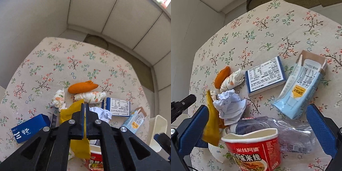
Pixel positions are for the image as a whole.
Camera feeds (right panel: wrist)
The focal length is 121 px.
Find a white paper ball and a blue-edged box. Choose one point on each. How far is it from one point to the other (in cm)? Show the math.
White paper ball: at (230, 105), depth ≈ 25.4 cm
Blue-edged box: at (265, 75), depth ≈ 25.4 cm
Gap across the image ≈ 10.2 cm
Depth gap = 25.4 − 25.4 = 0.0 cm
Total distance = √(gap across the image² + depth gap²) = √(10.2² + 0.0²) = 10.2 cm
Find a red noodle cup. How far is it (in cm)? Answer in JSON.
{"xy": [258, 152], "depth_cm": 16.1}
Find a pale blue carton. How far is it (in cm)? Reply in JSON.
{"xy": [301, 88], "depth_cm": 19.5}
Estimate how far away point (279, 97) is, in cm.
21.4
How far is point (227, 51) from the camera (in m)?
0.364
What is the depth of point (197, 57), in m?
0.511
